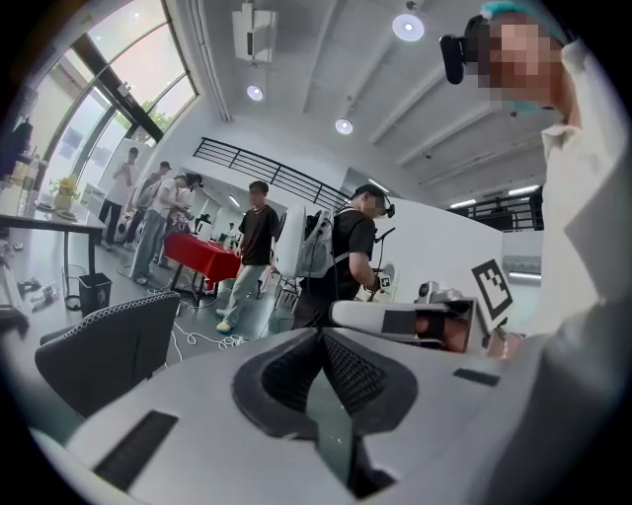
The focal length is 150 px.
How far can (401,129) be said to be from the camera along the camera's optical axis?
3923mm

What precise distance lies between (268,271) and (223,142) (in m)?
4.99

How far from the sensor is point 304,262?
28.32 inches

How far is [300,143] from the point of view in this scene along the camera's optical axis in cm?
462.9

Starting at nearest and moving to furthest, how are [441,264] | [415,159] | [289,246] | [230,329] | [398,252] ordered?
[289,246]
[230,329]
[441,264]
[398,252]
[415,159]

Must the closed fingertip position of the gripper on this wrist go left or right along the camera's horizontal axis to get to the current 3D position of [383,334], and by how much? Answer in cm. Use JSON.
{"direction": "right", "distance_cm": 5.1}

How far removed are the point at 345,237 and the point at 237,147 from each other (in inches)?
224.23

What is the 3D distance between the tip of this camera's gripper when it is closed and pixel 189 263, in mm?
1907

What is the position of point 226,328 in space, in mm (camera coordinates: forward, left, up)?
(1323, 957, -797)

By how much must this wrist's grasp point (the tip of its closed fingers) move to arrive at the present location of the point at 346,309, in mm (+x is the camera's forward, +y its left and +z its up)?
(24, -19, 1)

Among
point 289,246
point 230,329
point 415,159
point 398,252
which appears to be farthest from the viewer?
point 415,159

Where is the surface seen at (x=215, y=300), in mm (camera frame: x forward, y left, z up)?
(1854, 1472, -681)

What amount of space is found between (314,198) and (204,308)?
4.34 meters

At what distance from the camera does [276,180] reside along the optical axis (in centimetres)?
449.6

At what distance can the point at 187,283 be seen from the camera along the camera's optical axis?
184.3cm

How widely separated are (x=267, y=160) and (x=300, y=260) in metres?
5.08

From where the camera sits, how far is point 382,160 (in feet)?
17.68

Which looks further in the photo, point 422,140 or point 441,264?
point 422,140

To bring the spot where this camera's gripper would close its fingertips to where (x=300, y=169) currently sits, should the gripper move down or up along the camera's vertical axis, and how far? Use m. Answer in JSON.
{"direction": "up", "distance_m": 2.951}

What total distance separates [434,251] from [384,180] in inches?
186.27

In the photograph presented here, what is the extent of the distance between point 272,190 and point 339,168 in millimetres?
2600

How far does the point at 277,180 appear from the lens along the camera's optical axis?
4508 millimetres

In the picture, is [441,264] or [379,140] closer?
[441,264]

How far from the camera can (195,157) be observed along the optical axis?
3654 mm

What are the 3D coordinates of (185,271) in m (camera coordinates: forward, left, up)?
(2.181, 2.422, -0.336)

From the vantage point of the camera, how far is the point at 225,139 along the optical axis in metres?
3.99

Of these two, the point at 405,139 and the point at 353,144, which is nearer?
the point at 405,139
